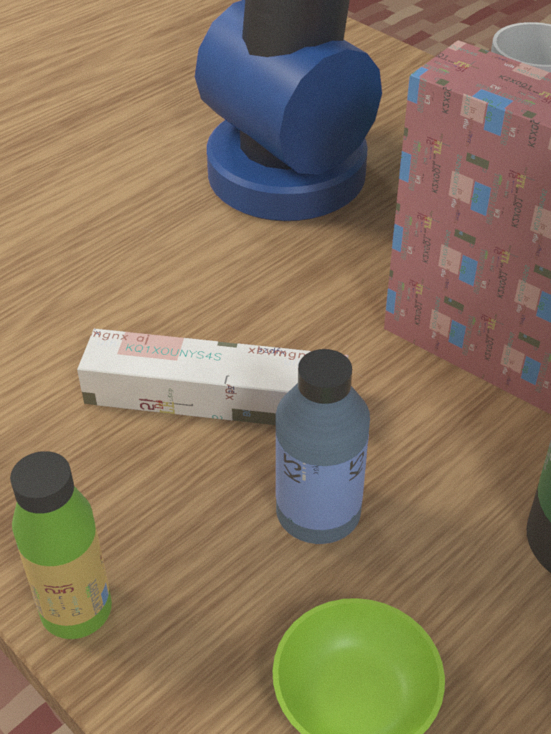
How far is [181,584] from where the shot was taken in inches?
23.95

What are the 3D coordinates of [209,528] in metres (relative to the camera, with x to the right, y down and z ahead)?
(-0.042, 0.102, 0.637)

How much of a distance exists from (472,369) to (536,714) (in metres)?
0.258

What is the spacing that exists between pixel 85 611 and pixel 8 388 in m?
0.214

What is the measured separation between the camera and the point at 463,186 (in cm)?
63.7

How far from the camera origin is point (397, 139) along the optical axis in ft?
3.109

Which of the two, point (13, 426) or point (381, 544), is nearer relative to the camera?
point (381, 544)

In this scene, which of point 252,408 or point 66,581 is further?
point 252,408

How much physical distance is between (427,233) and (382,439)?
14.3 cm

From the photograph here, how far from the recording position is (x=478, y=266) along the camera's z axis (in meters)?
0.667

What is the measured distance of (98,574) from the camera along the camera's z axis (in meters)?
0.561

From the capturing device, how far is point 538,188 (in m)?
0.602

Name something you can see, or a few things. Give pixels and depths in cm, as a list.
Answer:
- bowl (358, 671): 56.4 cm

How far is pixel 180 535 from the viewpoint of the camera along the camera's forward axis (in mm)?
634

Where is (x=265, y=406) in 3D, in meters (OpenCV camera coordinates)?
(-0.007, 0.026, 0.684)

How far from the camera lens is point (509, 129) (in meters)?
0.591

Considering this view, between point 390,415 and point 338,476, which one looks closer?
point 338,476

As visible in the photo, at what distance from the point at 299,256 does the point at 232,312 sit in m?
0.086
